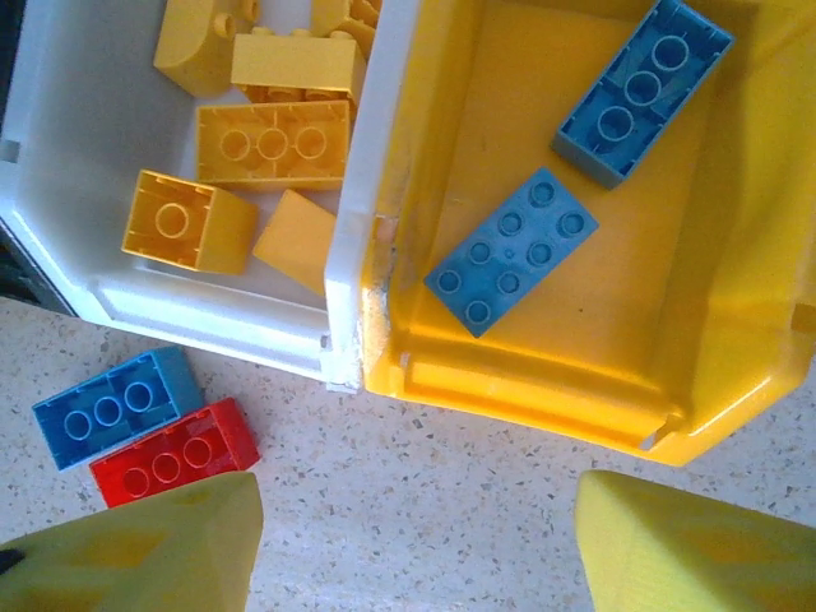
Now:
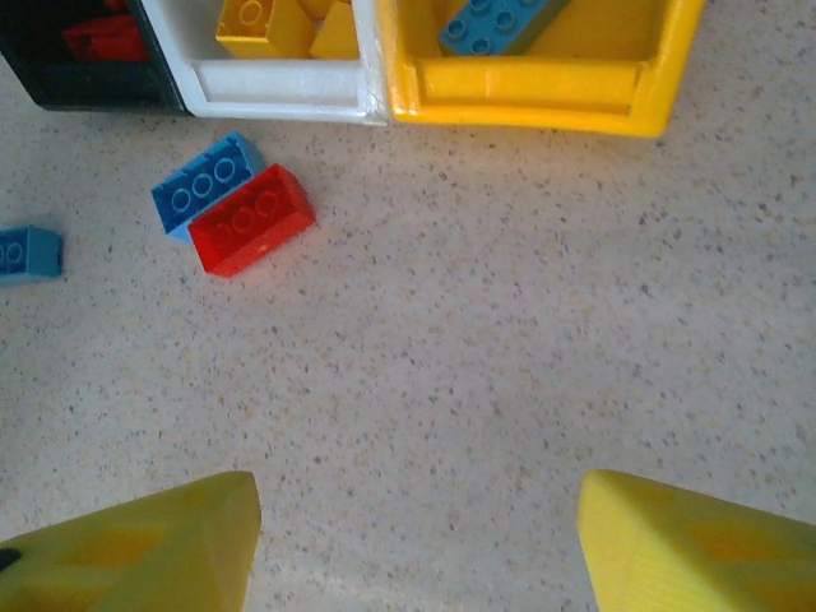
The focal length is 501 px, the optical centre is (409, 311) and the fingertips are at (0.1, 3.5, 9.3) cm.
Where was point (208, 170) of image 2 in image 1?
[115, 393]
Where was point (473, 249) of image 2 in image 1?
[449, 515]
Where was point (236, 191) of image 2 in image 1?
[157, 431]
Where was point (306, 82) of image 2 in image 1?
[250, 327]
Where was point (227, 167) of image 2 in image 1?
[142, 394]
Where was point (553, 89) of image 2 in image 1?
[568, 409]
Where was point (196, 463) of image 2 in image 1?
out of view
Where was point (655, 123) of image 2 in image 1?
[678, 461]
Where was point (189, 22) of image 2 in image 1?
[82, 232]
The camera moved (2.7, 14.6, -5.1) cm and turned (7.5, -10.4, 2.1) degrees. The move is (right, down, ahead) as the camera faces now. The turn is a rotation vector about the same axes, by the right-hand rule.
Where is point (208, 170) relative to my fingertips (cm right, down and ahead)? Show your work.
In image 1: (115, 393)
Lens distortion: small
Corrected for the turn = (115, 393) rotated by (-7.5, 10.4, -2.1) degrees = (224, 461)
Parallax in y = 461 - 170 = 291 px
Pixels from centre = 461 - 311 = 150 px
Depth = (focal length × move down - pixels from centre × move ahead) / parallax = (501 × 14.6 - 150 × (-5.1)) / 291 = (7314.6 - (-765)) / 291 = 8079.6 / 291 = 27.8 cm
Right of the camera ≈ -11.3 cm
Down from the camera ≈ -7.9 cm
Offset = (right, down, depth) - fingertips = (-11.3, -7.9, 27.8) - (0.1, 3.5, 9.3) = (-11.4, -11.4, 18.5) cm
Would closing now pinch that exact spot? no
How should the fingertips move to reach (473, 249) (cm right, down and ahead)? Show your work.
In image 1: (449, 515)
Lens distortion: small
Corrected for the turn = (449, 515) rotated by (-7.5, 10.4, -2.1) degrees = (559, 602)
Parallax in y = 602 - 249 = 353 px
Pixels from centre = 602 - 311 = 291 px
Depth = (focal length × move down - pixels from centre × move ahead) / parallax = (501 × 14.6 - 291 × (-5.1)) / 353 = (7314.6 - (-1484.1)) / 353 = 8798.7 / 353 = 24.9 cm
Right of the camera = (x - centre x) × depth / focal length = (473 - 409) × 24.9 / 501 = 3.2 cm
Down from the camera = (y - centre y) × depth / focal length = (249 - 311) × 24.9 / 501 = -3.1 cm
Offset = (right, down, depth) - fingertips = (3.2, -3.1, 24.9) - (0.1, 3.5, 9.3) = (3.1, -6.6, 15.6) cm
Would closing now pinch that exact spot? no
